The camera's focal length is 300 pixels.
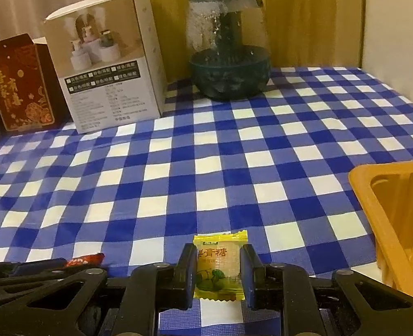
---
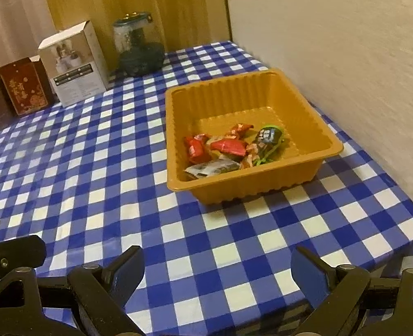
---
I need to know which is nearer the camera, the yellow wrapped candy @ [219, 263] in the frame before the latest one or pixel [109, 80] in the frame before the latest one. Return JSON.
{"result": "yellow wrapped candy @ [219, 263] in the frame before the latest one"}
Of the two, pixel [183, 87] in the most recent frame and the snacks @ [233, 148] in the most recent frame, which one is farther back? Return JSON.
{"result": "pixel [183, 87] in the most recent frame"}
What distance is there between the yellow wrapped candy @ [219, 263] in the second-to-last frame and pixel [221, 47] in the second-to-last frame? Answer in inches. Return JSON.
{"result_in": 13.7}
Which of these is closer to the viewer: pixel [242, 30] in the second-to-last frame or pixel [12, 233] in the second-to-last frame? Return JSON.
{"result": "pixel [12, 233] in the second-to-last frame"}
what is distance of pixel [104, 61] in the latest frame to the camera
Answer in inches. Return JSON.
{"result_in": 32.8}
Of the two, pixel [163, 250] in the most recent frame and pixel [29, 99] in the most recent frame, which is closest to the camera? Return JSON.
{"result": "pixel [163, 250] in the most recent frame"}
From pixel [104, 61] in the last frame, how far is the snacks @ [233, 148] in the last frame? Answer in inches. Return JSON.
{"result_in": 23.7}
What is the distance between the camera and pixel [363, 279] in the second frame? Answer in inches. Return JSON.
{"result_in": 3.1}
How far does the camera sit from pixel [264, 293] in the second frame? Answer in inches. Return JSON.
{"result_in": 11.5}
